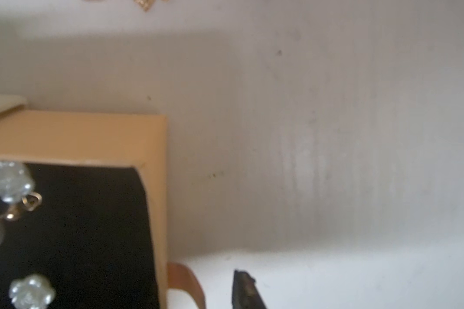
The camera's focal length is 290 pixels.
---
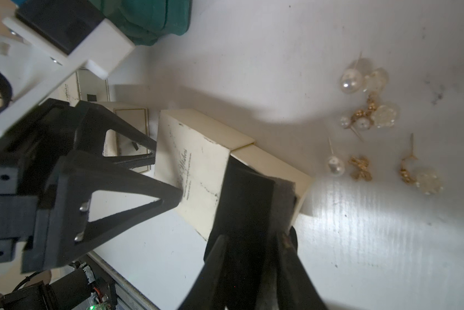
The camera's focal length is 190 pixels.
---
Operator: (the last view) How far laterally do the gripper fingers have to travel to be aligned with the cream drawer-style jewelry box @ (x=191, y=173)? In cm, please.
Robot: Left: 4.4 cm.
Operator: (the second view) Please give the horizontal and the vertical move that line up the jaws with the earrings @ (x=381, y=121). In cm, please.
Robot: Right: 7.5 cm and up: 5.1 cm.
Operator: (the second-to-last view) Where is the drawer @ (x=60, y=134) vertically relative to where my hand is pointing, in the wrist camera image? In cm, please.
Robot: Up: 5.3 cm.
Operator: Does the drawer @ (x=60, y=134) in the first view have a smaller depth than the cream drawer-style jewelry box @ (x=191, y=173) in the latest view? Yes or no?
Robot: Yes.
